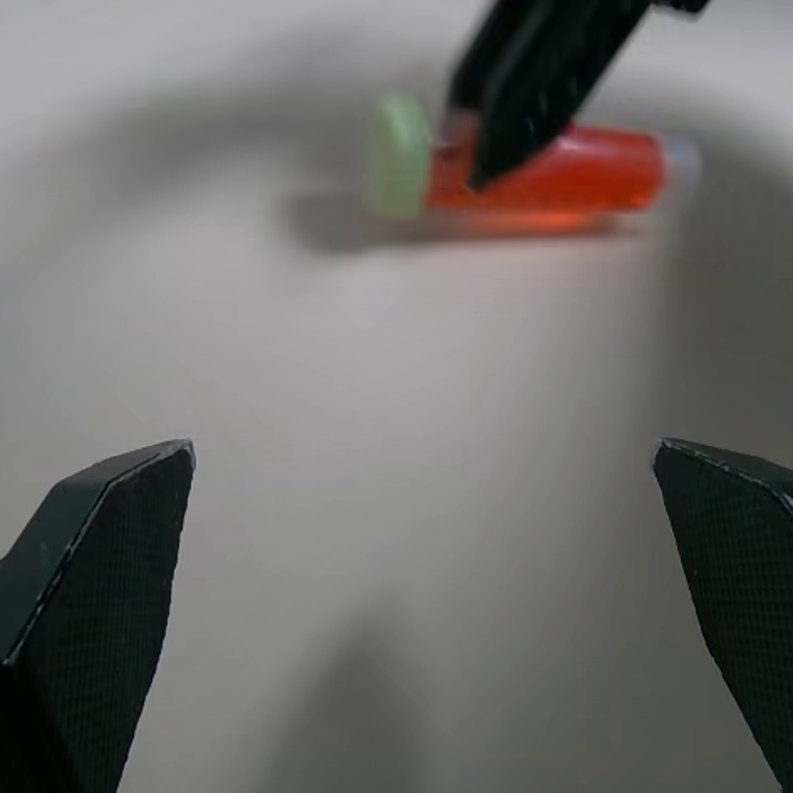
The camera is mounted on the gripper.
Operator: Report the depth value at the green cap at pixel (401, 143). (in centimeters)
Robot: 20.2 cm
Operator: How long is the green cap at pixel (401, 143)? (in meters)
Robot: 0.039 m
